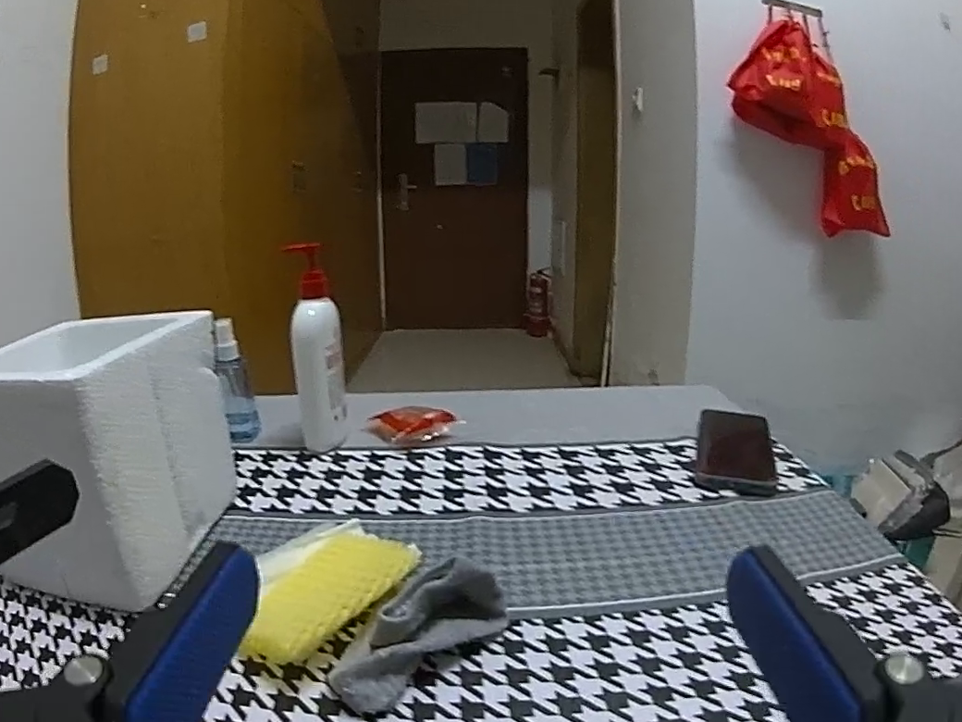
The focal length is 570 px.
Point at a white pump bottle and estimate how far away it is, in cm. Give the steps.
Position in the image: (317, 371)
Edge pixels: (308, 244), (325, 452)
Apparent size = √((325 − 308)² + (452 − 244)²) = 209 px
Physical size ≈ 19.9 cm
Depth = focal length × physical size ÷ apparent size = 570 × 19.9 ÷ 209 = 54.3 cm
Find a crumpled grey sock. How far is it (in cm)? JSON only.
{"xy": [424, 628], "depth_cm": 28.8}
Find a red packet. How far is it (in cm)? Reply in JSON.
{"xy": [414, 424], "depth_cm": 54.4}
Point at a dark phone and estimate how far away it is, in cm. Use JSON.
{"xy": [736, 452], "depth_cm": 49.9}
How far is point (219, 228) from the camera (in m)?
1.424
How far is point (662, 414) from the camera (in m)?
0.621
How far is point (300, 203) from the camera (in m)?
2.106
